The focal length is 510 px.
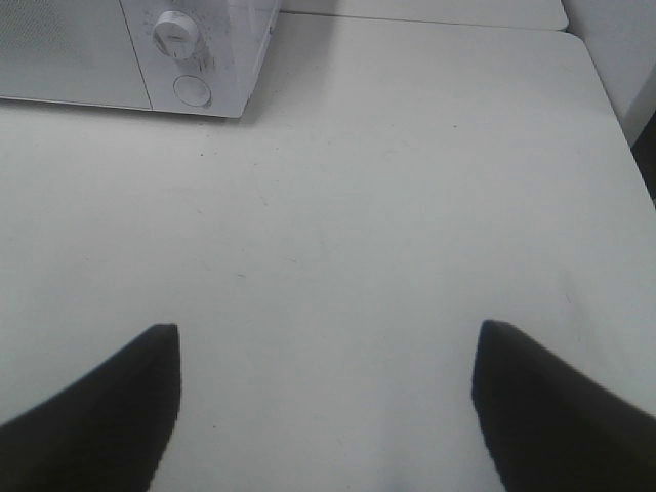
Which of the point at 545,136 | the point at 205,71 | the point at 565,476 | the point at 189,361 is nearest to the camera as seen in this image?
the point at 565,476

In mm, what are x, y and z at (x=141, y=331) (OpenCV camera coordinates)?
(-140, 80, 387)

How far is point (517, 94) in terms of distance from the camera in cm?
59.2

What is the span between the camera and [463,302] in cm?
41.1

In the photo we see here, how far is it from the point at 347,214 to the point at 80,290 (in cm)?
23.1

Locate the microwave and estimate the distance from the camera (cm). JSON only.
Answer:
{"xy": [114, 52], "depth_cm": 47.8}

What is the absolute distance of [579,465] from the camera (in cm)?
7.8

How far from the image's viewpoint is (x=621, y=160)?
0.528 m

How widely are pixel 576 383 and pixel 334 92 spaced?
52.8 centimetres

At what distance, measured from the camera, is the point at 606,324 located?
0.403m

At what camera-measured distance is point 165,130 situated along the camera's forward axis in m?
0.534

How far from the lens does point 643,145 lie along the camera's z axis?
57.9 centimetres

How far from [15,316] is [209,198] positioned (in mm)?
178

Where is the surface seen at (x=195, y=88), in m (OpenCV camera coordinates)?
(-0.129, -0.133, 0.499)

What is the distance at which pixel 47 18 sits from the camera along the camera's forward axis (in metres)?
0.459

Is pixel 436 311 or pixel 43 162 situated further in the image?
pixel 43 162

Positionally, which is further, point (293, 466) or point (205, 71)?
point (205, 71)

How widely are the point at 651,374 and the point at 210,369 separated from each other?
0.321 meters
